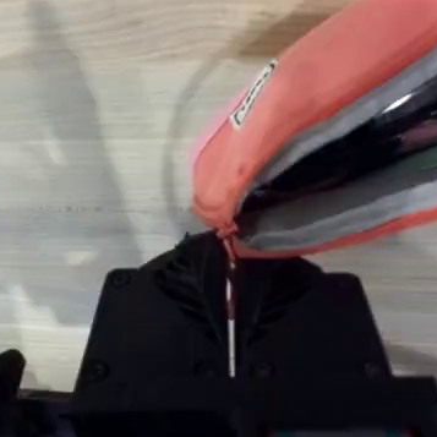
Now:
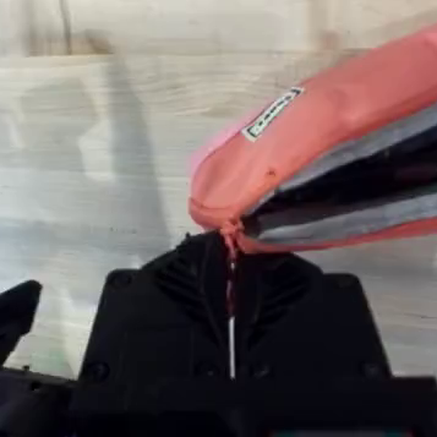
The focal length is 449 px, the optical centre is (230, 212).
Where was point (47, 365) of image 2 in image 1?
hidden
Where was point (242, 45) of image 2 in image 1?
out of view
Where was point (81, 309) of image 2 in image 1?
[40, 307]
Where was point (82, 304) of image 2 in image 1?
[44, 303]
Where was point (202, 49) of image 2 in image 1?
out of view
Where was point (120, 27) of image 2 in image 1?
out of view
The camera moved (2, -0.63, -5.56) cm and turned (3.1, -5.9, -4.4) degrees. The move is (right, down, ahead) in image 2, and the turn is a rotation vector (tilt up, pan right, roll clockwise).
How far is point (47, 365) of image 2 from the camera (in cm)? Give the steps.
Same point in image 1: hidden, so can't triangulate
Estimated depth ~ 42.4 cm
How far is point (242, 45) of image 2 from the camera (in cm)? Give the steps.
Same point in image 1: out of view, so can't triangulate
Estimated depth ~ 31.4 cm
